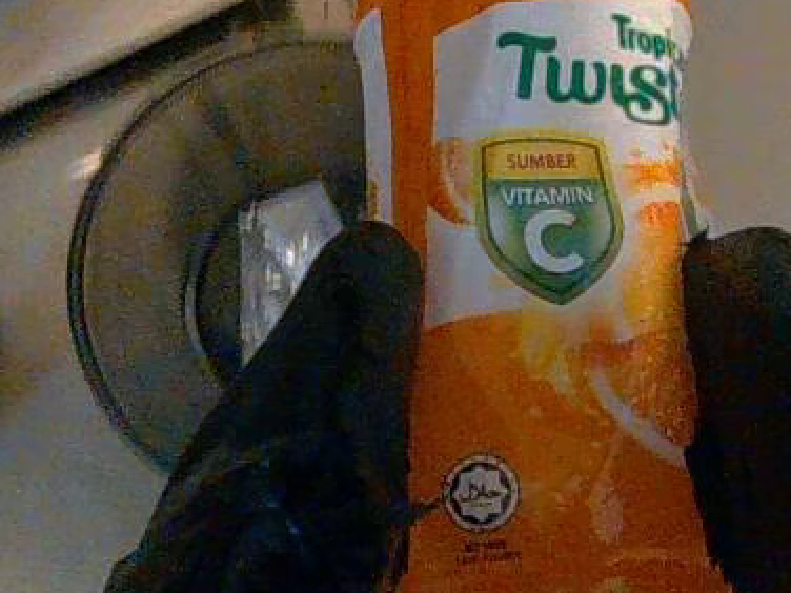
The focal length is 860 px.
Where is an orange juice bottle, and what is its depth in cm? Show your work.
Pixel: (522, 36)
Endpoints: (370, 208), (689, 188)
Span in the image = sqrt((689 - 370)^2 + (208 - 188)^2) = 320 px
Actual span ≈ 4.2 cm
Depth = focal length * actual span / span in the image = 860 * 4.2 / 320 = 11.3 cm
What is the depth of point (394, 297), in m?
0.096
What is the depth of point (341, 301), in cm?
9.1
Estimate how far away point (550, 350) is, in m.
0.095
